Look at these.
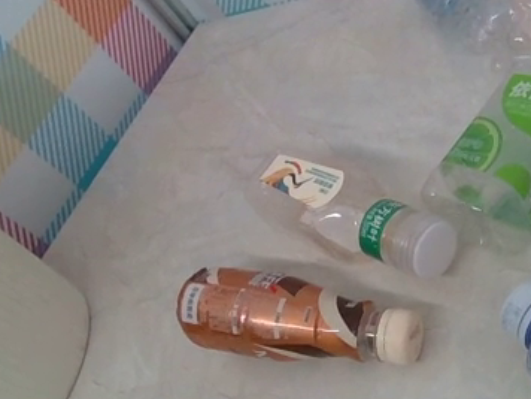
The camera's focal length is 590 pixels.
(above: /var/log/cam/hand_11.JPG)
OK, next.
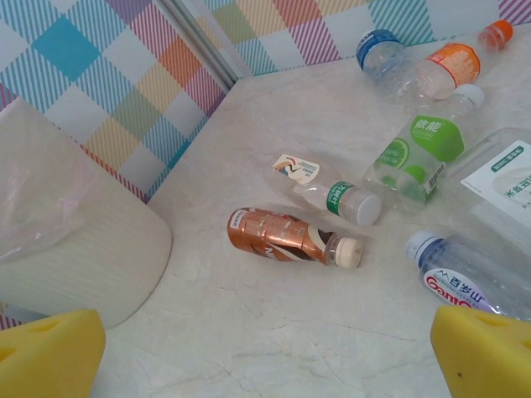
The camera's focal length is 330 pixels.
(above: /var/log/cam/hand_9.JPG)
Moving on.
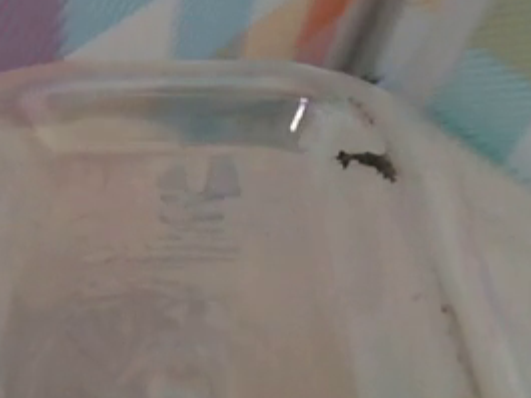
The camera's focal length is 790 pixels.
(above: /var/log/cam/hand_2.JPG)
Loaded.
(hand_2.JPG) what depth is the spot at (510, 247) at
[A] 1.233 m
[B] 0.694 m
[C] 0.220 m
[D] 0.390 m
B
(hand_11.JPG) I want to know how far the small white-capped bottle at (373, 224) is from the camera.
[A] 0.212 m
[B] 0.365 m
B
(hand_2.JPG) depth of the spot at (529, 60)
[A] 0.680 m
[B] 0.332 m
A
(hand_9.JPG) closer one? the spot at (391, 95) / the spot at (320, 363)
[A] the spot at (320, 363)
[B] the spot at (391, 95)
A
